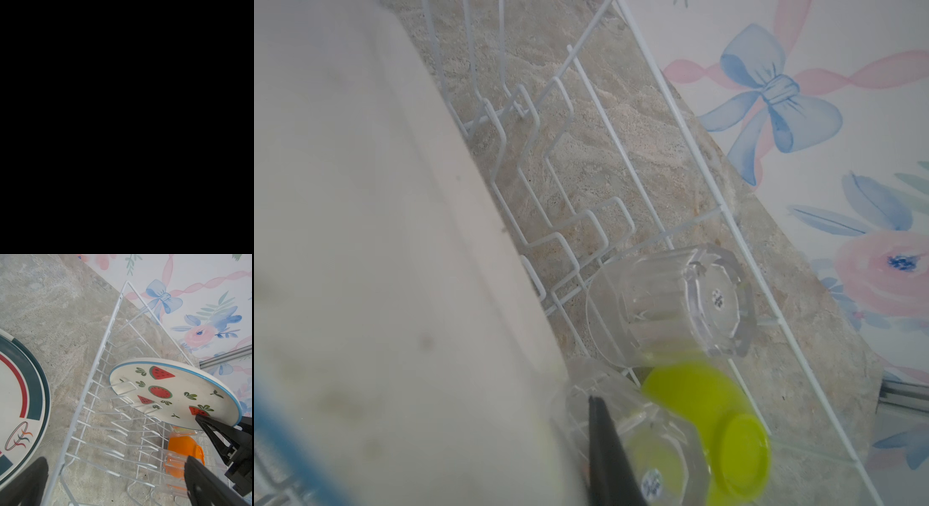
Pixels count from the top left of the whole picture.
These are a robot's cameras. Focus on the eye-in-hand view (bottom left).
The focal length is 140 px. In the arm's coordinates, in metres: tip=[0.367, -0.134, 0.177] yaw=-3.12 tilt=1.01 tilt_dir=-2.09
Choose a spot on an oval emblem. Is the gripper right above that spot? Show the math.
Oval emblem: at (19, 436)
Going straight down, the gripper lands at: (45, 450)
Error right in the picture ≈ -0.040 m
Error up in the picture ≈ 0.019 m
Picture right, in the arm's axes = (cos(yaw), sin(yaw)) = (cos(-3.12), sin(-3.12)) = (-1.000, -0.022)
Picture up, in the arm's axes = (-sin(yaw), cos(yaw)) = (0.022, -1.000)
Move = error right · picture right + error up · picture up = -0.040 · (-1.000, -0.022) + 0.019 · (0.022, -1.000) = (0.040, -0.018) m
New position = tip + move = (0.367, -0.134) + (0.040, -0.018) = (0.407, -0.152) m
Distance to move = √(0.040² + (-0.018)²) = 0.044 m
Lined up (within 0.02 m)? 0.044 ≥ 0.02, so no
